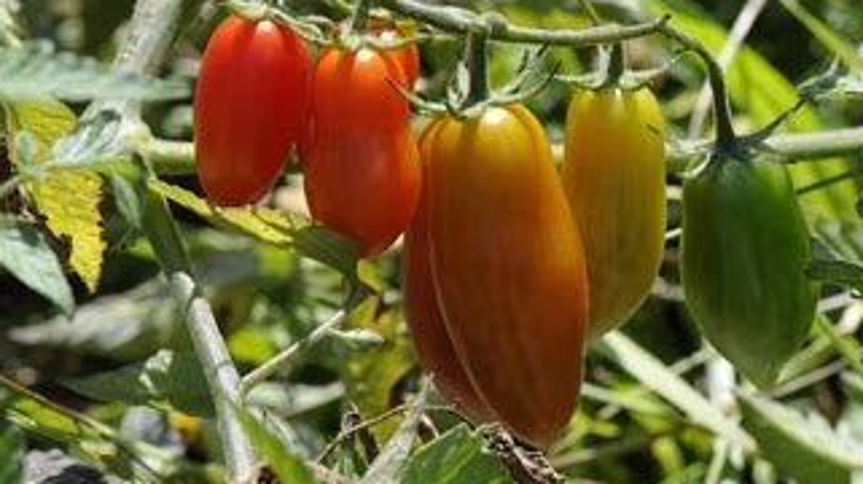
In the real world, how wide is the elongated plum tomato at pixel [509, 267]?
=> 3.0 centimetres.
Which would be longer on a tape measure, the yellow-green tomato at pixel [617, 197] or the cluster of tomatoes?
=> The cluster of tomatoes.
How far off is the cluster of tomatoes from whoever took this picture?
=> 61.3 centimetres.
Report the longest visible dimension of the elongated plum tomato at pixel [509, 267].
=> 6.6 centimetres.
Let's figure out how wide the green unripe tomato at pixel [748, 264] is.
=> 2.6 centimetres.
